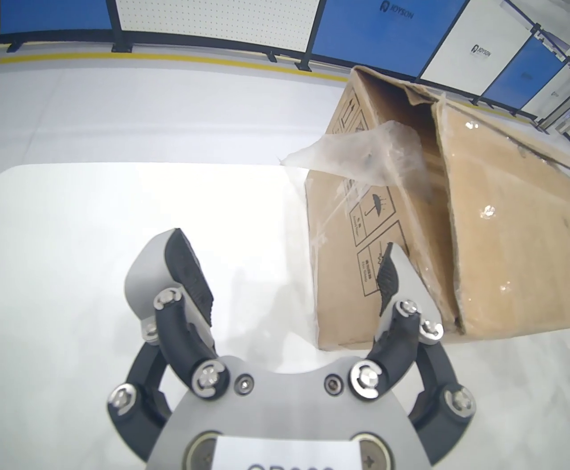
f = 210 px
- Report the point-to-point distance between point (82,310) and point (453,37).
a: 8846 millimeters
b: 3328 millimeters
c: 5426 millimeters
- b
- checking depth order, point (216,302) or point (453,37) nearer the camera?
a: point (216,302)
b: point (453,37)
- a
- For this image, is point (82,310) less than 400 millimeters away from the camera?
a: Yes
b: No
- a
- What's the distance from my viewpoint to point (121,148)?
a: 1450 millimeters
b: 994 millimeters
c: 2115 millimeters
- b
